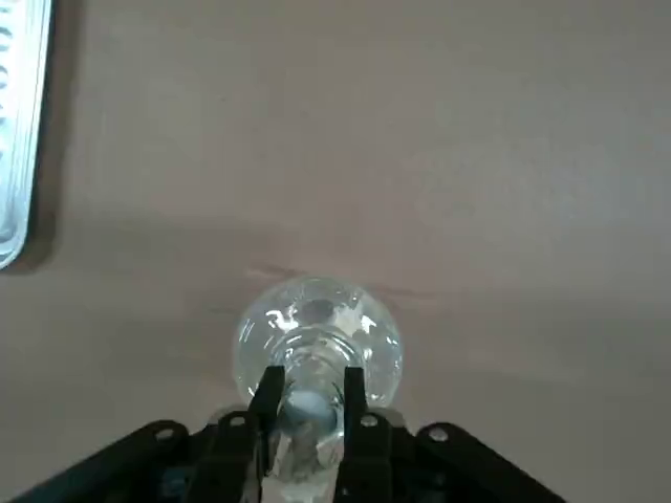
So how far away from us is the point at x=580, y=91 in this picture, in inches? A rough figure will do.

Around 9 in.

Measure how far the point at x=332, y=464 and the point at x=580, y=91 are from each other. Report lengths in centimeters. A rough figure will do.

Around 23 cm, point to point.

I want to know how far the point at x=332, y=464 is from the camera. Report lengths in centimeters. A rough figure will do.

The camera is 13 cm from the point at x=332, y=464.

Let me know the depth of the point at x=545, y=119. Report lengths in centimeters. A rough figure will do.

Approximately 23 cm.

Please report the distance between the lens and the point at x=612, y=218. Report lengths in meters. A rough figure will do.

About 0.23 m from the camera.

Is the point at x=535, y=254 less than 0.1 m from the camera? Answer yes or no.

No

